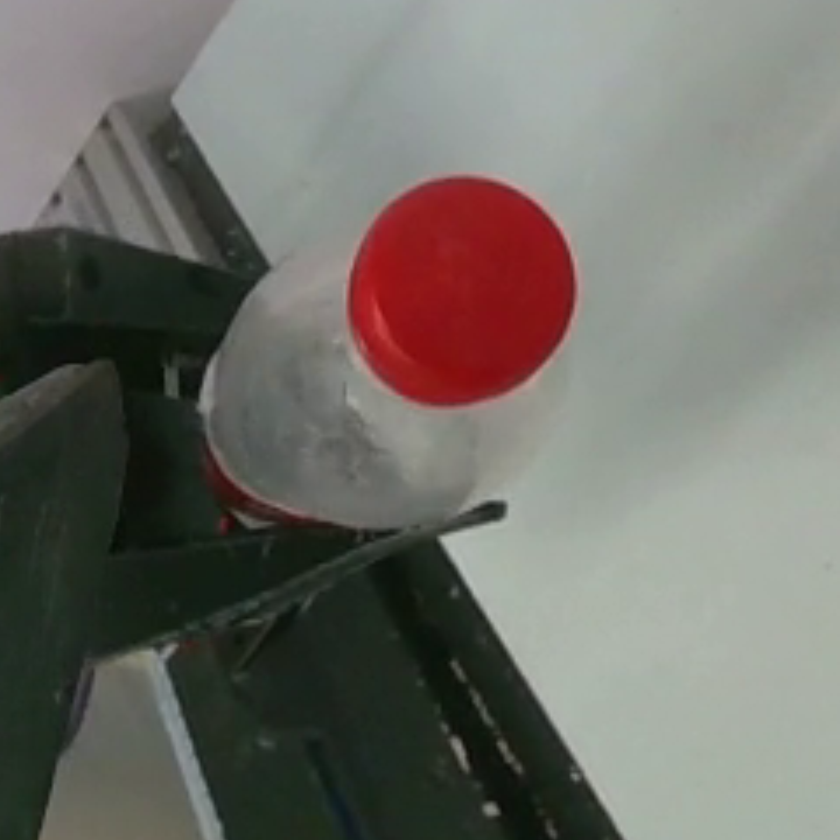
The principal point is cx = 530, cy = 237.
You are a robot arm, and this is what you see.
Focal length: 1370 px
**Please state where the bottle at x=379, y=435 is relative to the camera as three numbers (x, y, z) in cm, using axes x right, y down, z forward.**
(-2.9, 3.9, 26.8)

